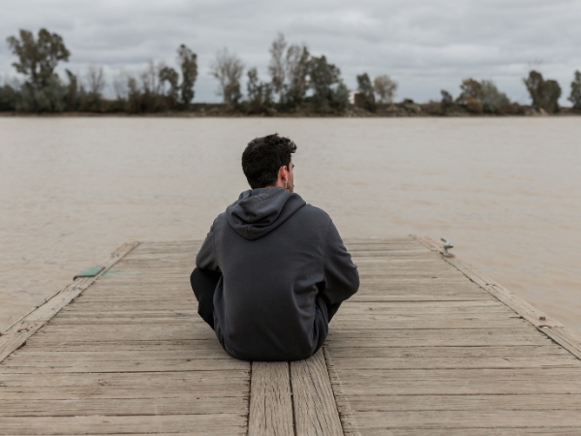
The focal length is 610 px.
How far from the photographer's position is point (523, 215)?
1297 cm

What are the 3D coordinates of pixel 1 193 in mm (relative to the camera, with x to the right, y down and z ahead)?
(-7603, -650, 15764)

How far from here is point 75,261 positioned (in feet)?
29.6

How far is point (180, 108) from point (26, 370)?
233 feet

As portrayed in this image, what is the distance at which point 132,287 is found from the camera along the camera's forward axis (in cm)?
503

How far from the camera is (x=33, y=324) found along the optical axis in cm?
393

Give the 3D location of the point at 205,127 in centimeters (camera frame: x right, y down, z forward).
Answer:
(-691, -739, 4935)

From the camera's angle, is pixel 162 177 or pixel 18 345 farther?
pixel 162 177

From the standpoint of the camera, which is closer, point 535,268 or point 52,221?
point 535,268

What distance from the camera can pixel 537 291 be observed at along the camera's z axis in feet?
25.8

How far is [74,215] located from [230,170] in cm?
875

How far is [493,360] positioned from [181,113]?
70.2 m

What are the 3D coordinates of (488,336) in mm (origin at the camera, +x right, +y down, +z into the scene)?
(1200, 719, 3718)

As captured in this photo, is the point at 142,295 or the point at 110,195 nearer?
the point at 142,295

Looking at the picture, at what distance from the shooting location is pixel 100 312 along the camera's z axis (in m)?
4.28

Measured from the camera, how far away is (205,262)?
327cm

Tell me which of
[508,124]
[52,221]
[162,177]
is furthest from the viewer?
[508,124]

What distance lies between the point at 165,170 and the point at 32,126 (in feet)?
107

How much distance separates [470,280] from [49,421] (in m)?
3.61

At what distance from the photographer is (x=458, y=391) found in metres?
2.89

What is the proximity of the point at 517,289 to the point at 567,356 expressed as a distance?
481cm

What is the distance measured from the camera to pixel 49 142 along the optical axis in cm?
3186

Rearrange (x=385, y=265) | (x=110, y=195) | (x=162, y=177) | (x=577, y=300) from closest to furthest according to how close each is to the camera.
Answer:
(x=385, y=265), (x=577, y=300), (x=110, y=195), (x=162, y=177)
